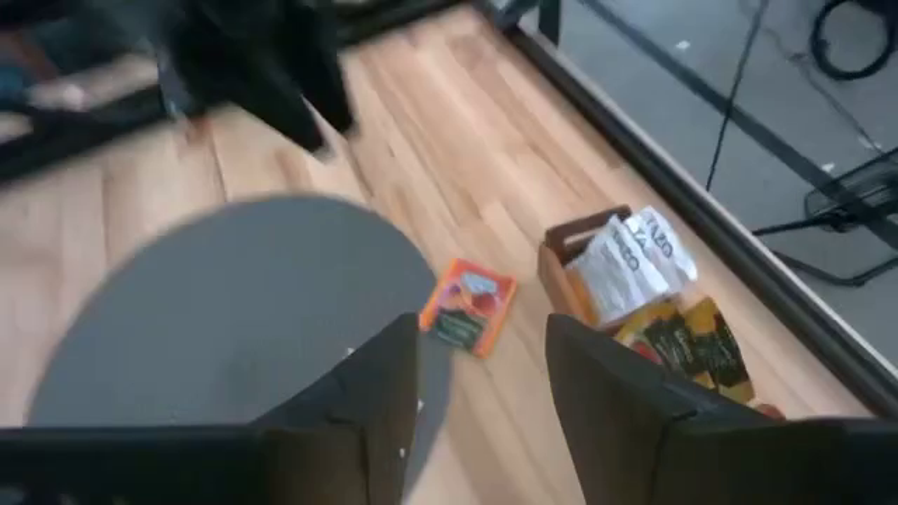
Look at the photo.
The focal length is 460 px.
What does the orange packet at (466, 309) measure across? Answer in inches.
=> About 2.6 inches
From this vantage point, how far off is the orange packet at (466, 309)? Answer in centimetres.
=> About 39.2 centimetres
